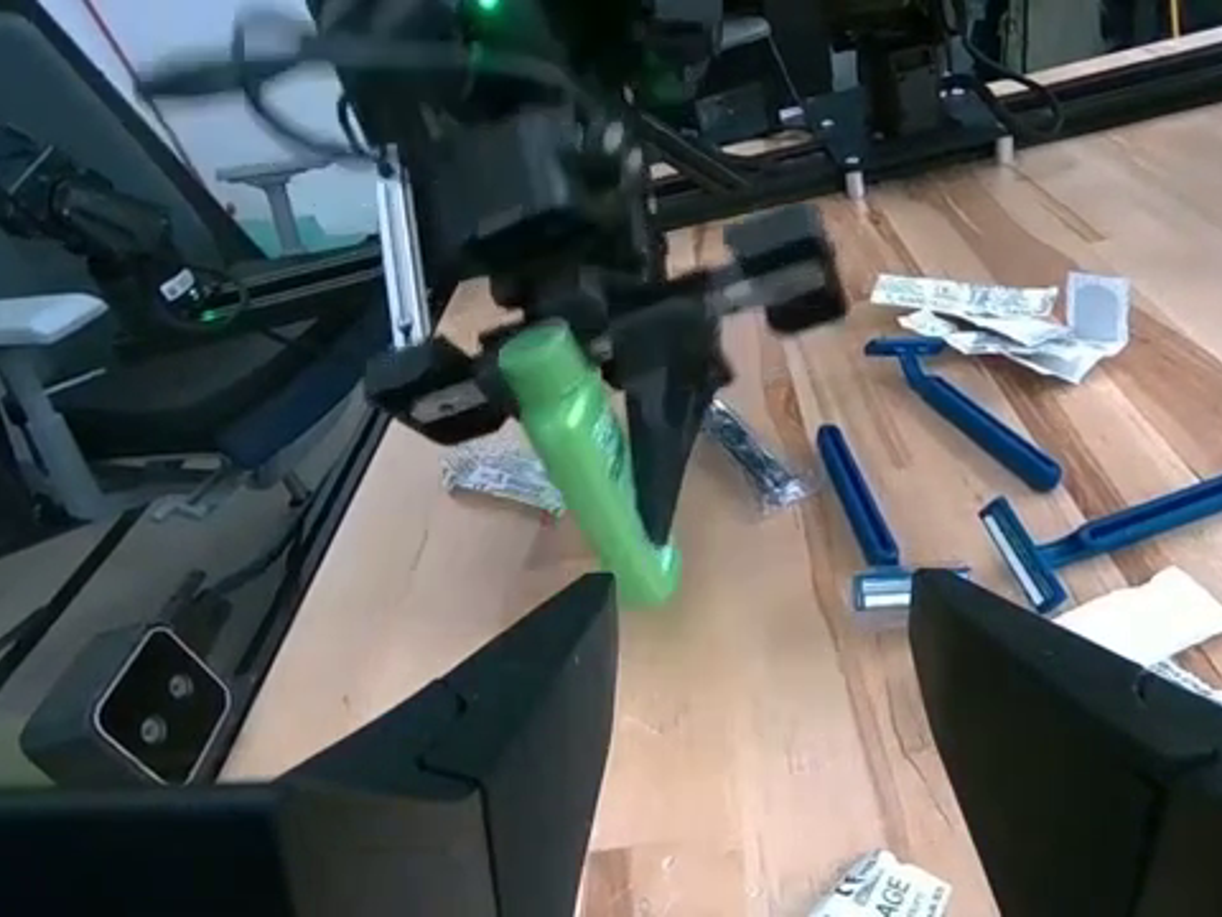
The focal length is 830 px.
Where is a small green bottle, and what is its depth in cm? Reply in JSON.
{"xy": [571, 424], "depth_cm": 23.7}
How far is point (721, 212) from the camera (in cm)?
61.2
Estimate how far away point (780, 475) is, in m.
0.345
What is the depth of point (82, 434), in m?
1.210
